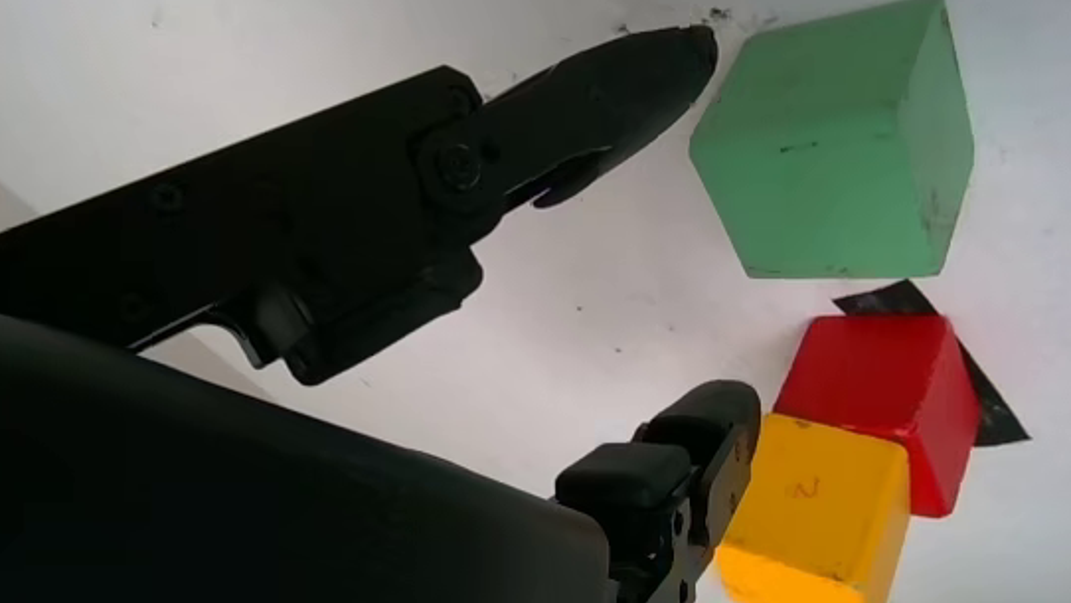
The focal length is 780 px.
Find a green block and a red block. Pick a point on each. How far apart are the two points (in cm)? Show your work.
Green block: at (832, 151), depth ≈ 17.8 cm
Red block: at (884, 374), depth ≈ 25.0 cm
Gap in the image plane ≈ 7.0 cm
Depth gap = 25.0 - 17.8 = 7.2 cm
Total distance = sqrt(gap in the image plane^2 + depth gap^2) = sqrt(7.0^2 + 7.2^2) = 10.0 cm
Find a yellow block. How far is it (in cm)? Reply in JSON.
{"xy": [811, 550], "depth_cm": 21.9}
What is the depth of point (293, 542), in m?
0.060
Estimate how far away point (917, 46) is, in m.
0.176
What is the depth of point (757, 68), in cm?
20.6
